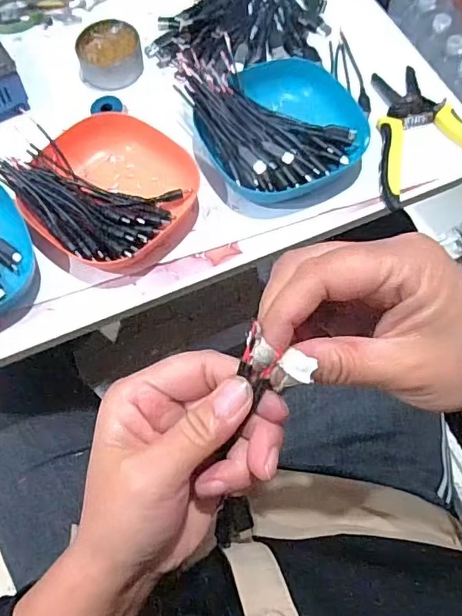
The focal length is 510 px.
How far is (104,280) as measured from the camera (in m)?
0.424

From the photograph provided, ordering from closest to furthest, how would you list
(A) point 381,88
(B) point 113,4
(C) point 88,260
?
1. (C) point 88,260
2. (A) point 381,88
3. (B) point 113,4

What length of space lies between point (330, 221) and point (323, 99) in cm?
12.0

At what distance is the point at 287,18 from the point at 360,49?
0.081 meters

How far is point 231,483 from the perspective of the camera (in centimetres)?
22.1

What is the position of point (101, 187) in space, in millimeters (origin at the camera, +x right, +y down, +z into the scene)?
(-116, -106, 458)

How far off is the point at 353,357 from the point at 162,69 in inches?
16.90

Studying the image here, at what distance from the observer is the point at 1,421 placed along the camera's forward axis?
46.6cm

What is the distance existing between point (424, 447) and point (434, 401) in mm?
279

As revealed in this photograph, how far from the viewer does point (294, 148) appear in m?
0.464

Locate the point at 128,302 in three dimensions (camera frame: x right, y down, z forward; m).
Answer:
(-0.085, -0.003, 0.418)

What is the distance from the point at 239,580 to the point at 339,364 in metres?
0.125

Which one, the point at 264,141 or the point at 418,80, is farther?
the point at 418,80

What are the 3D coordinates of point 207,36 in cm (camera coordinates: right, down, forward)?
(-2.6, -27.1, 54.0)

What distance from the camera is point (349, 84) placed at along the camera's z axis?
0.527 m

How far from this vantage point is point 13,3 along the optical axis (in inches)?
22.36

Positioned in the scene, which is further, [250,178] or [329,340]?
[250,178]

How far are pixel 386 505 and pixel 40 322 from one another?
30.1cm

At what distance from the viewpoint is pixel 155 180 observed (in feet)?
1.517

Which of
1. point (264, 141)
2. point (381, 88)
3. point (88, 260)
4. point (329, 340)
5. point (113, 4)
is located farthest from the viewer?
point (113, 4)

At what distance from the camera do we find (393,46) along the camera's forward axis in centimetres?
55.1

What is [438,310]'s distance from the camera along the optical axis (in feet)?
0.696

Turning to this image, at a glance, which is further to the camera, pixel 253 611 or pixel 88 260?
pixel 88 260
